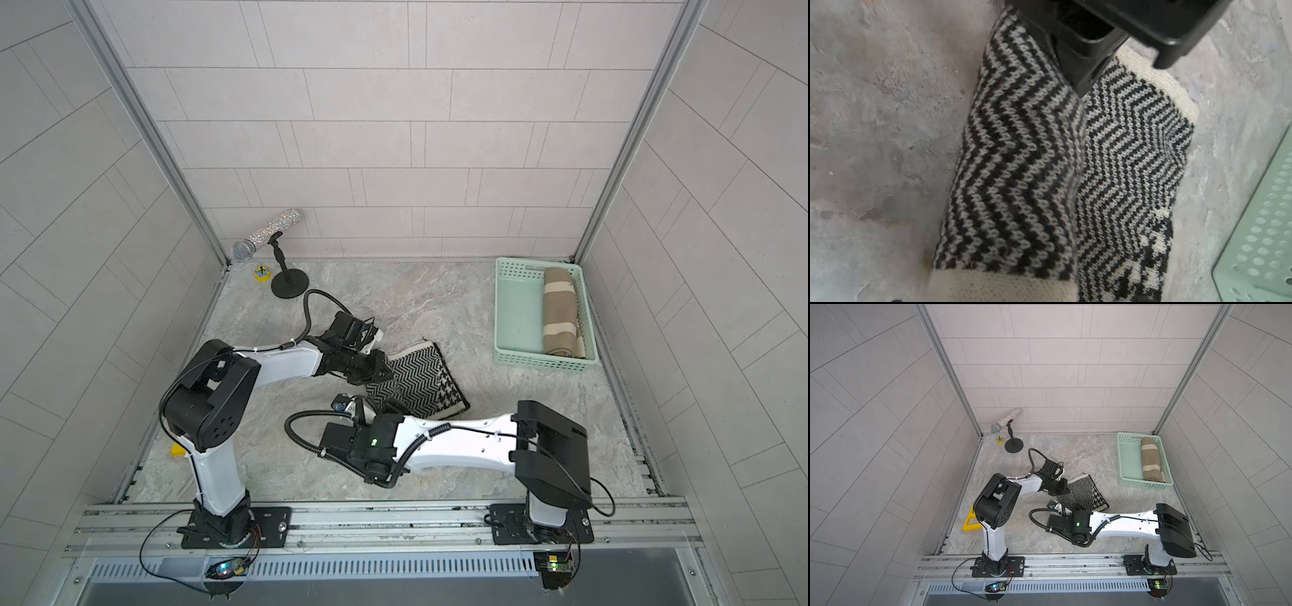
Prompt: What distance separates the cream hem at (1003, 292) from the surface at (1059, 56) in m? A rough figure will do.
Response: 0.10 metres

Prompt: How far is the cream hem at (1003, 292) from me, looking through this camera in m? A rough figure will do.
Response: 0.12 metres

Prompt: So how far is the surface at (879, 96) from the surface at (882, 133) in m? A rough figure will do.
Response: 0.02 metres

